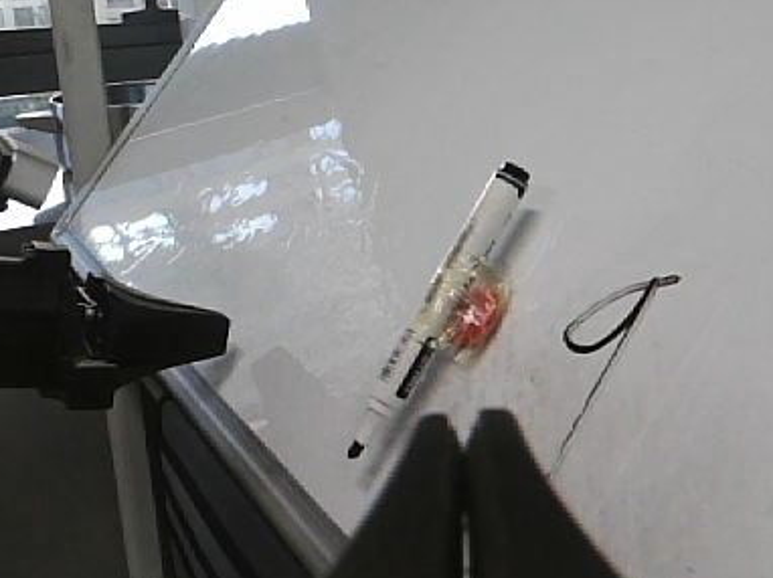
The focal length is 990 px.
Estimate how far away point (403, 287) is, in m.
0.468
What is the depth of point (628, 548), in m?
0.307
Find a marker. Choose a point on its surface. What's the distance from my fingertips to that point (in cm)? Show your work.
Where the fingertips would meet: at (467, 484), depth ≈ 11.7 cm
Marker: at (423, 336), depth ≈ 40.1 cm
Ahead = object depth − fingertip depth = 40.1 − 11.7 = 28.4 cm
Right of the fingertips ≈ -1.6 cm
Down from the fingertips ≈ 1.7 cm
Total distance = √(ahead² + right² + down²) = √(28.4² + (-1.6)² + 1.7²) = 28.5 cm
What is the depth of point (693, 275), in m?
0.343
